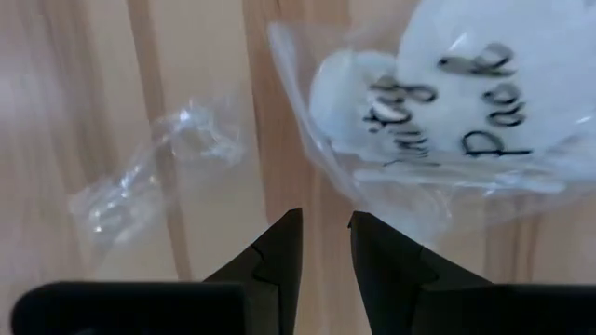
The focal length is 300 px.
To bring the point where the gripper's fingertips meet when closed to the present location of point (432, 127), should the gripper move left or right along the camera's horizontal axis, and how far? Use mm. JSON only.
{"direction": "right", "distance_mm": 28}

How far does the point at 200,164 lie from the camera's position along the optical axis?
12.4 centimetres

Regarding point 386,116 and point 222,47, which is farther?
point 222,47

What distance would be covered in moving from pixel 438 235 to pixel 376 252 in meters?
0.06

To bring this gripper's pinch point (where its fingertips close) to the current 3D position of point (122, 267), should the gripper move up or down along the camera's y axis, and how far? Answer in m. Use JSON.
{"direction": "down", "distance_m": 0.026}

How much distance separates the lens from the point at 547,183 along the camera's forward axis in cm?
9.8

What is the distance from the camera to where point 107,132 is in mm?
124

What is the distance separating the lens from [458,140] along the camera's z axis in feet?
0.29

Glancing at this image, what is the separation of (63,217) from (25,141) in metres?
0.04

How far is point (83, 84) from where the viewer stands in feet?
0.39

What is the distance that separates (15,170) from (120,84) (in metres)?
0.06

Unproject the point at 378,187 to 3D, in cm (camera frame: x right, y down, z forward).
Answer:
(3.1, 0.7, 11.8)

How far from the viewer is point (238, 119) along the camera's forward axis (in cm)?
11.9

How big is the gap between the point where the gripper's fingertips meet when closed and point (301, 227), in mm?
19

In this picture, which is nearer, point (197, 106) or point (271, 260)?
point (271, 260)

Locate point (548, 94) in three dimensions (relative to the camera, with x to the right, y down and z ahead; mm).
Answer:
(65, -19, 78)

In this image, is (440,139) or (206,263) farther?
(206,263)

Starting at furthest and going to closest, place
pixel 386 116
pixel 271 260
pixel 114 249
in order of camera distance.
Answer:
1. pixel 114 249
2. pixel 386 116
3. pixel 271 260

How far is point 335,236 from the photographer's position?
0.13m

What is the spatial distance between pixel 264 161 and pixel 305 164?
1.7 centimetres

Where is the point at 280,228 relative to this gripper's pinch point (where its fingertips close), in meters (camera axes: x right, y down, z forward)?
(-0.016, -0.001, -0.022)

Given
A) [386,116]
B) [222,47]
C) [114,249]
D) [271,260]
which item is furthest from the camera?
[114,249]

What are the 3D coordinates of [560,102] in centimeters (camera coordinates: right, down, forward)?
(6.9, -1.7, 7.9)

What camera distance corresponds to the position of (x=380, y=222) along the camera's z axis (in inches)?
3.64

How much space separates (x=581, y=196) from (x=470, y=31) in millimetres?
92

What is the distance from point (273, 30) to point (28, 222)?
0.451ft

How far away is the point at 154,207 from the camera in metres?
0.13
